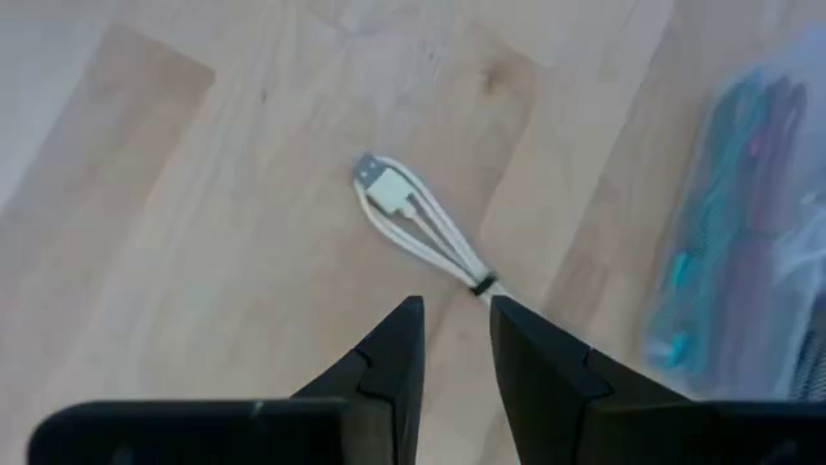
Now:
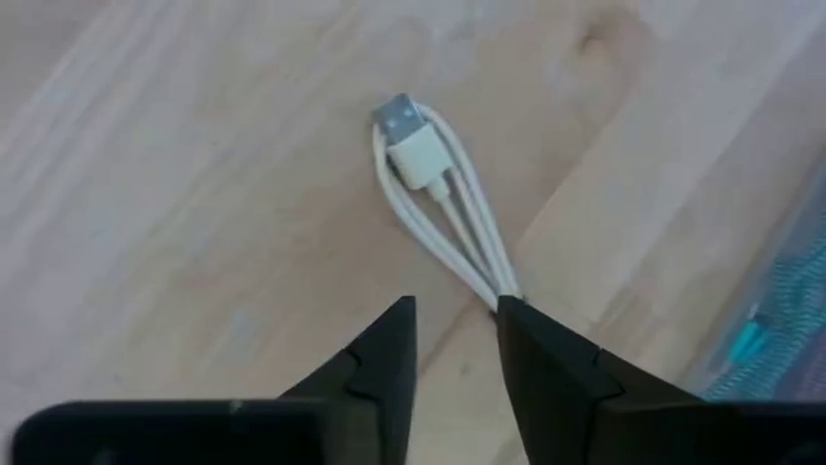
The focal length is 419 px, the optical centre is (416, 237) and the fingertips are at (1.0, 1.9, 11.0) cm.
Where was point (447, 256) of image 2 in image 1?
[426, 254]
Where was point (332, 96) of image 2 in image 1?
[321, 166]
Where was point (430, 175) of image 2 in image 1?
[398, 201]
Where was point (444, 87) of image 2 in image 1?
[397, 141]
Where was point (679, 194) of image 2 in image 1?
[593, 174]
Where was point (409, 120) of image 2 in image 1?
[375, 169]
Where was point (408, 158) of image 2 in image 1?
[380, 194]
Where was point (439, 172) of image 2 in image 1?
[404, 198]
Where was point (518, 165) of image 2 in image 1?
[461, 181]
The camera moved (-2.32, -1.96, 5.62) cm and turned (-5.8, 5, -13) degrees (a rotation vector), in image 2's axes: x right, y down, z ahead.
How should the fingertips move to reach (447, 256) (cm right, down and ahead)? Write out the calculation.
Match in image 1: (426, 254)
Lens distortion: small
With the camera's turn undone = (426, 254) rotated by (5.8, -5, 13) degrees = (390, 210)
Parallax in x = 390 - 447 = -57 px
Pixels from centre = 390 - 416 = -26 px
Depth = (focal length · move right - pixels from centre · move ahead) / parallax = (419 · (-2.32) - (-26) · 5.62) / (-57) = (-972.08 - (-146.12)) / (-57) = -825.96 / (-57) = 14.5 cm
Right of the camera = (x - centre x) · depth / focal length = (447 - 416) · 14.5 / 419 = 1.1 cm
Down from the camera = (y - centre y) · depth / focal length = (256 - 237) · 14.5 / 419 = 0.7 cm
Offset = (right, down, depth) - fingertips = (1.1, 0.7, 14.5) - (1.0, 1.9, 11.0) = (0.1, -1.2, 3.5) cm
Between the fingers? no
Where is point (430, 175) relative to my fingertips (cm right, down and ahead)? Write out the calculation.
Match in image 1: (398, 201)
Lens distortion: small
With the camera's turn undone = (398, 201) rotated by (5.8, -5, 13) degrees = (375, 150)
Parallax in x = 375 - 430 = -55 px
Pixels from centre = 375 - 416 = -41 px
Depth = (focal length · move right - pixels from centre · move ahead) / parallax = (419 · (-2.32) - (-41) · 5.62) / (-55) = (-972.08 - (-230.42)) / (-55) = -741.66 / (-55) = 13.5 cm
Right of the camera = (x - centre x) · depth / focal length = (430 - 416) · 13.5 / 419 = 0.5 cm
Down from the camera = (y - centre y) · depth / focal length = (175 - 237) · 13.5 / 419 = -2.0 cm
Offset = (right, down, depth) - fingertips = (0.5, -2.0, 13.5) - (1.0, 1.9, 11.0) = (-0.5, -3.9, 2.5) cm
Between the fingers? no
